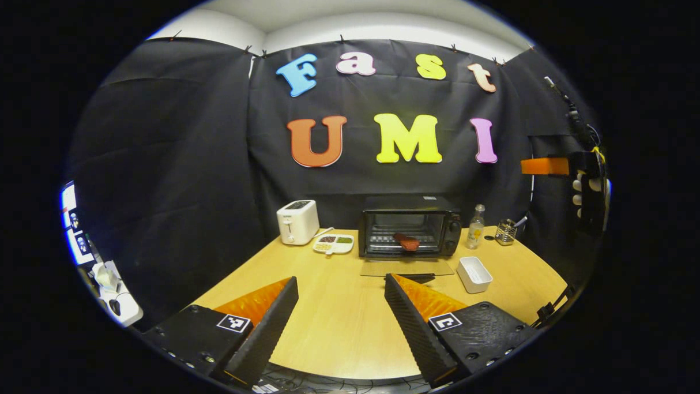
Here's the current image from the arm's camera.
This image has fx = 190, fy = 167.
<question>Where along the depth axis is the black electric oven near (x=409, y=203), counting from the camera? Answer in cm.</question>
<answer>That's 58.5 centimetres.</answer>
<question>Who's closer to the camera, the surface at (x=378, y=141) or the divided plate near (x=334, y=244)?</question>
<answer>the divided plate near (x=334, y=244)</answer>
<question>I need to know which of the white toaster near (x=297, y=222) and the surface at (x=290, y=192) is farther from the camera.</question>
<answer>It's the surface at (x=290, y=192).</answer>
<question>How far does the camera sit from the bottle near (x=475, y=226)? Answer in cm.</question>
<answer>The camera is 53.7 centimetres from the bottle near (x=475, y=226).</answer>
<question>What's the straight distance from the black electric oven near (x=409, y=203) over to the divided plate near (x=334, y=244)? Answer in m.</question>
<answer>roughly 0.321 metres</answer>
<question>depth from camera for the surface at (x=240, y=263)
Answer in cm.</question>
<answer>Approximately 81.5 centimetres.</answer>
